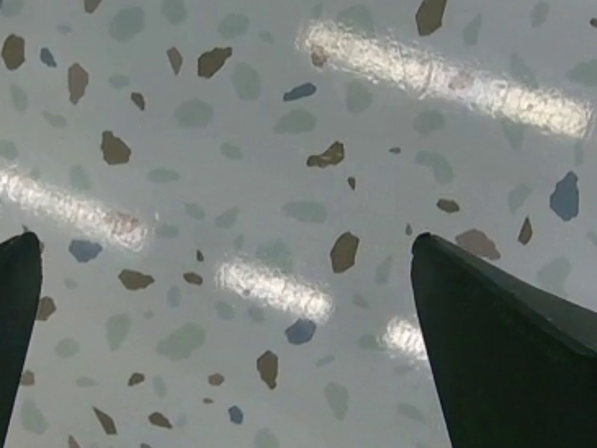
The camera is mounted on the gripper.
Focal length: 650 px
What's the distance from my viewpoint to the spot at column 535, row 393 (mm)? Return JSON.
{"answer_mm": 95}
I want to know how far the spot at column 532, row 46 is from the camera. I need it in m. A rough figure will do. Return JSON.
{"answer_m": 0.30}
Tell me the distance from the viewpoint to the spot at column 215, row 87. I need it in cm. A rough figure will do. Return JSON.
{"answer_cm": 31}
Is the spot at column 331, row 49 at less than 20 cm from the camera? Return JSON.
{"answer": false}
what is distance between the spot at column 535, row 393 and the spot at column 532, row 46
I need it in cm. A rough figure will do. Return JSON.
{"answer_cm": 24}
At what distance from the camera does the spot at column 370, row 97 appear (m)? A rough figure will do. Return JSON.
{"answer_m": 0.31}
